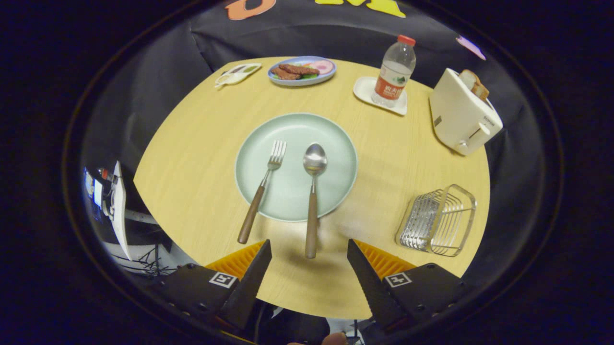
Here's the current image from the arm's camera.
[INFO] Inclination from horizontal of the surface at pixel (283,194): 3 deg
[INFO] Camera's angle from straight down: 21 deg
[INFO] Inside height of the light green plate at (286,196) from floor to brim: 0.021 m
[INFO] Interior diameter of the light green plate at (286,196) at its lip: 0.192 m
